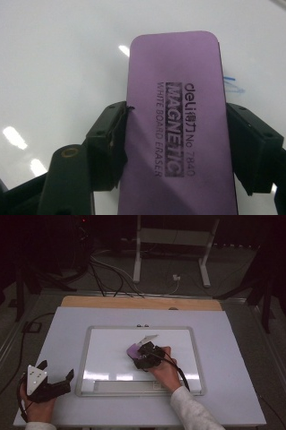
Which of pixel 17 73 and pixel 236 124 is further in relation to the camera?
pixel 17 73

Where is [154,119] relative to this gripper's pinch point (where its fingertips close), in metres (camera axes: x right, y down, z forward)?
(-0.011, -0.001, -0.027)

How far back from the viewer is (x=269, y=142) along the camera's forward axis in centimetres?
6.2

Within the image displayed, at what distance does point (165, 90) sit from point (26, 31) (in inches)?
5.17

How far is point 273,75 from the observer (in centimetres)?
13.6

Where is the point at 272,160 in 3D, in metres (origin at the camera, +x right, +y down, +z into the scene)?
(0.045, 0.018, 0.064)

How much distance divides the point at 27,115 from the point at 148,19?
11.3 cm

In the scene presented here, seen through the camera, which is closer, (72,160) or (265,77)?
(72,160)

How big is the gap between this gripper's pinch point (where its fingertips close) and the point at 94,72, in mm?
67

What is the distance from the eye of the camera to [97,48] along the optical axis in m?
0.148

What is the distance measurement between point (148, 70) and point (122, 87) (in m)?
0.047

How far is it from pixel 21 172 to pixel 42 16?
119 millimetres

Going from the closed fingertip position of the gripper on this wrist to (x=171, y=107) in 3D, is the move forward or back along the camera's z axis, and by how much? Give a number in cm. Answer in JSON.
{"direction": "back", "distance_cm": 2.6}

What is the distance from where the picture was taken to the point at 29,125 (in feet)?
0.427

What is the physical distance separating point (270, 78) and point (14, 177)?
0.181m

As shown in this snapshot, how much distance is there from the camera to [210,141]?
7.8 cm

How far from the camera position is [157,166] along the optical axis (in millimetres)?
79

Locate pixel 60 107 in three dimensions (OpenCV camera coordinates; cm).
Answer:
(-5.5, 0.0, 13.4)

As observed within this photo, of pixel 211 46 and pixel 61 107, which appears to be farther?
pixel 61 107

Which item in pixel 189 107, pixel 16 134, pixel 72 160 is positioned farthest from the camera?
pixel 16 134

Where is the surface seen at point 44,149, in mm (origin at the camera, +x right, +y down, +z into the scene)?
(-61, 26, 125)

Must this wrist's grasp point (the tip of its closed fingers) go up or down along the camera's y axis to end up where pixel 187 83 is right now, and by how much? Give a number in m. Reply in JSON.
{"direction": "up", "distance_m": 0.017}

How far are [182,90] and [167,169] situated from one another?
0.035 meters

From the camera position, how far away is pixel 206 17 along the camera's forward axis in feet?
0.509

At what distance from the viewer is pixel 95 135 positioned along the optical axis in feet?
0.227

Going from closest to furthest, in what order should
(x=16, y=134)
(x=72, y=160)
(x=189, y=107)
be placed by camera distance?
(x=72, y=160) → (x=189, y=107) → (x=16, y=134)

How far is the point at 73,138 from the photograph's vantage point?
0.126m
